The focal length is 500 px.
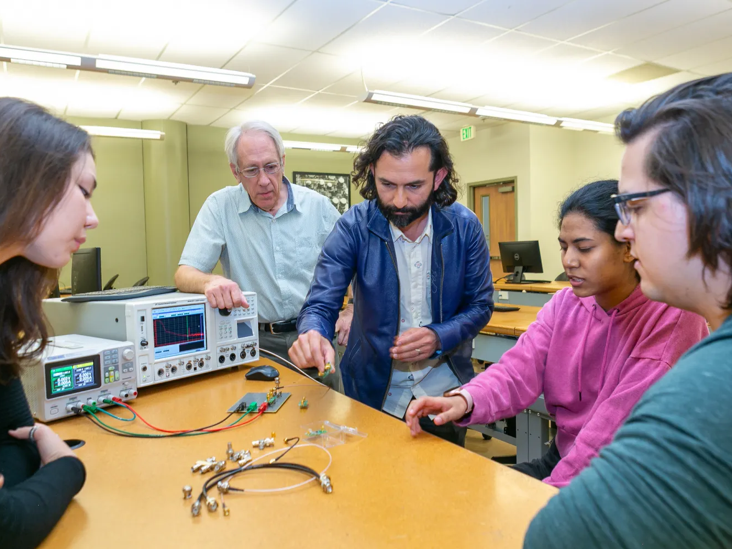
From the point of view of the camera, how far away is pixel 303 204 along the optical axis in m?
2.45

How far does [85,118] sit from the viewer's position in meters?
7.03

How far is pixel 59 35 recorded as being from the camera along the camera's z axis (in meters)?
4.28

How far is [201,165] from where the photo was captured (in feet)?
25.7

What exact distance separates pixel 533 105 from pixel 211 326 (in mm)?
6113

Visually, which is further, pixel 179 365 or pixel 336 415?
pixel 179 365

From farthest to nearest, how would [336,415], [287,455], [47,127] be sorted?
[336,415], [287,455], [47,127]

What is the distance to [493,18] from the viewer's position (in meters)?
4.13

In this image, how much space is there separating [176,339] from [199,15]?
3.22 meters

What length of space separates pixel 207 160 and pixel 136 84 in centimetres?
228

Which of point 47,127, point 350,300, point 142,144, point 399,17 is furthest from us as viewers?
point 142,144

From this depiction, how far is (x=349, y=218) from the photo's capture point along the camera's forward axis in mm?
1888

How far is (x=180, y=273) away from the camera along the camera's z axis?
2082mm

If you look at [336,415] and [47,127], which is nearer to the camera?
[47,127]

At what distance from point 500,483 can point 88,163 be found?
1.03 m

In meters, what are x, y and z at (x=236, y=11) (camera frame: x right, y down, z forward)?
(-1.01, -2.04, 3.93)

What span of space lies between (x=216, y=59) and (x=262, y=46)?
0.56 m

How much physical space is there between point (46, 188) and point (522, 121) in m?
6.09

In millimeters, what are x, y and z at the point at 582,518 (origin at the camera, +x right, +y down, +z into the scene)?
(226, 254, 521)

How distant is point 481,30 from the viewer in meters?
4.36

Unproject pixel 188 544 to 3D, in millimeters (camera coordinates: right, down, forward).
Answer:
(-295, 449, 842)

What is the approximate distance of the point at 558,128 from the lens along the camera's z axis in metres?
7.85

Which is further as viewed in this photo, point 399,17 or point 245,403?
point 399,17
